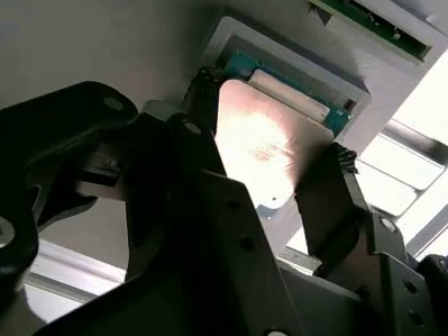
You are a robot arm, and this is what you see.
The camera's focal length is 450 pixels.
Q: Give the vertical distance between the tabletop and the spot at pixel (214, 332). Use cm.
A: 11.2 cm
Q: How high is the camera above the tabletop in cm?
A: 15.5 cm
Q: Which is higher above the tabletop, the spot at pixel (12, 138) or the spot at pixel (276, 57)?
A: the spot at pixel (12, 138)
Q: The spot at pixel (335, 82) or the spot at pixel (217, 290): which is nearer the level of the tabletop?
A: the spot at pixel (335, 82)
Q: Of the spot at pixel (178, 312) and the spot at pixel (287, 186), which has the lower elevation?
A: the spot at pixel (287, 186)
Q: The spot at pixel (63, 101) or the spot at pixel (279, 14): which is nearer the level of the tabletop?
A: the spot at pixel (279, 14)
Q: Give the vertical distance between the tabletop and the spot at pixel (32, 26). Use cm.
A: 0.0 cm
